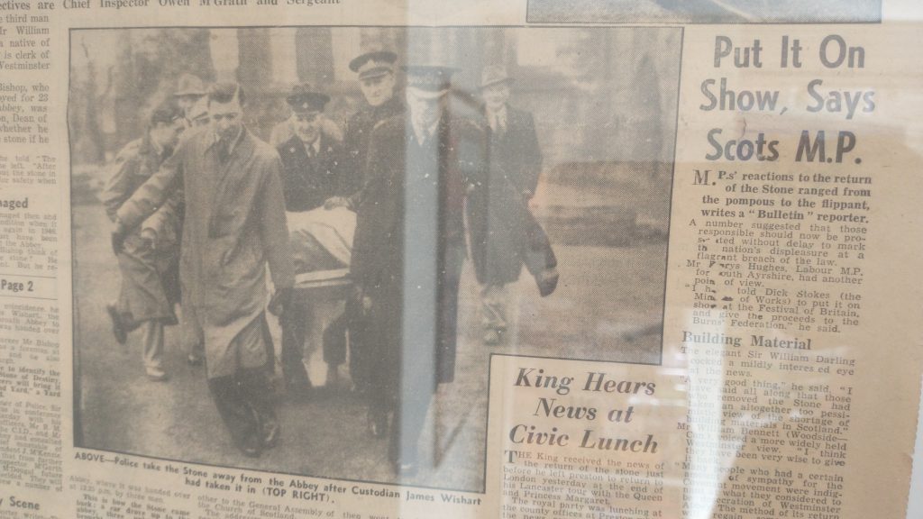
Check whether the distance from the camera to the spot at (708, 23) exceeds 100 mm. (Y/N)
Y
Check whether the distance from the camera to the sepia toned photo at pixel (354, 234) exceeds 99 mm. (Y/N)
Y
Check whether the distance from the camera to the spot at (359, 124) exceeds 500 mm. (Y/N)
N
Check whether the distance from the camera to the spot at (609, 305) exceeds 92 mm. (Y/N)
Y
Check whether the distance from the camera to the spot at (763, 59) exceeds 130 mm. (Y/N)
Y
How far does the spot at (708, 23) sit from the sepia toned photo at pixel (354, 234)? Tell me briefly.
Best guess: 106 mm.
